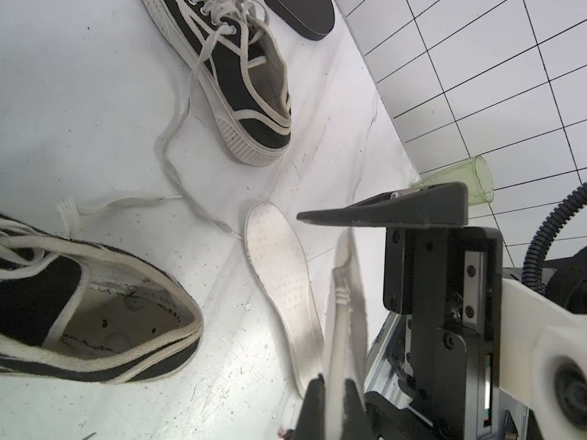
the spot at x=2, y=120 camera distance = 10.1 inches
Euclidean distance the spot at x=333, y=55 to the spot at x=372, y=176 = 8.3 inches
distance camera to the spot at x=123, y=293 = 10.4 inches
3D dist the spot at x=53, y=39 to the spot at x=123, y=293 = 8.3 inches
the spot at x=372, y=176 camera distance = 21.7 inches
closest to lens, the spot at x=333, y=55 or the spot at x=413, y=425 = the spot at x=413, y=425
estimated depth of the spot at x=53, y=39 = 11.3 inches
